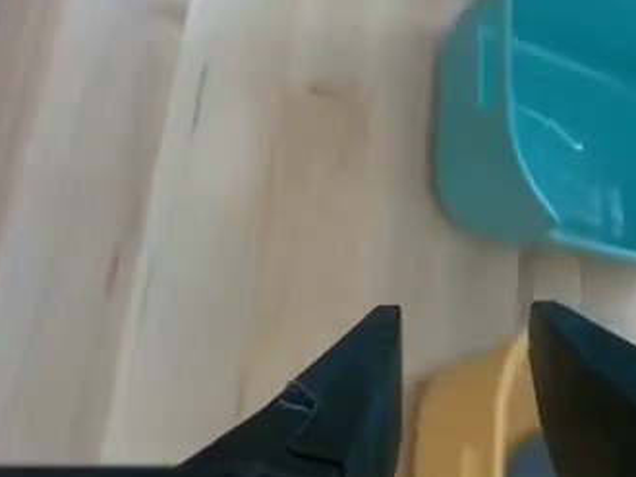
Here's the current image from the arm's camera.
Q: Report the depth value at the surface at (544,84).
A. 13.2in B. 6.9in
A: A.
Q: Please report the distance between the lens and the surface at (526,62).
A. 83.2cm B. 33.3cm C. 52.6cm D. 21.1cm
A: B.
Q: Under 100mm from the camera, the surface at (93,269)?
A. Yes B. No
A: B.
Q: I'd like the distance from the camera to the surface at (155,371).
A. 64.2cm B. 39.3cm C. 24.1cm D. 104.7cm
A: C.
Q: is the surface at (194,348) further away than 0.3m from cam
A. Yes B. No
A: B.
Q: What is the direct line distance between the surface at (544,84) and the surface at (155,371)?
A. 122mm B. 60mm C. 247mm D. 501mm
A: C.
